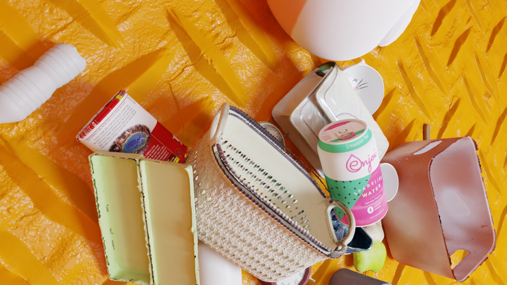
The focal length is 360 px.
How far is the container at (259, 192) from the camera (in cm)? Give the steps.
Edges: (203, 136), (338, 257)
Physical size: about 25.6 cm
Size in the image = sqrt((338 - 203)^2 + (257 - 136)^2) = 181 px
Depth = focal length * physical size / size in the image = 360 * 25.6 / 181 = 50.9 cm
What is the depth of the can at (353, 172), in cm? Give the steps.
Edges: (340, 120), (366, 225)
Physical size: about 17.6 cm
Size in the image = sqrt((366 - 340)^2 + (225 - 120)^2) = 108 px
Depth = focal length * physical size / size in the image = 360 * 17.6 / 108 = 58.7 cm
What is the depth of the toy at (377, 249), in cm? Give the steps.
Edges: (371, 224), (375, 272)
Physical size: about 9.9 cm
Size in the image = sqrt((375 - 371)^2 + (272 - 224)^2) = 48 px
Depth = focal length * physical size / size in the image = 360 * 9.9 / 48 = 74.2 cm
